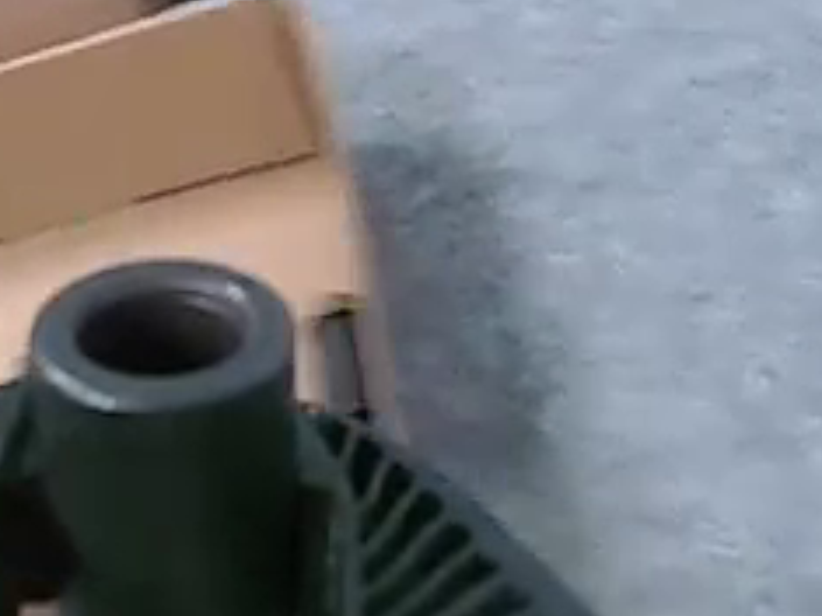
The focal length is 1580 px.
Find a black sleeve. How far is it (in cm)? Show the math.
Location: (169, 505)
Edges: (62, 527), (303, 510)
Apparent size = √((303 - 62)² + (527 - 510)²) = 242 px
Actual size ≈ 1.8 cm
Distance = focal length · actual size / apparent size = 1580 · 1.8 / 242 = 11.8 cm
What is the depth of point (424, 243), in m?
0.468
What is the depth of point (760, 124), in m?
0.453
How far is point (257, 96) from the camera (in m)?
0.499
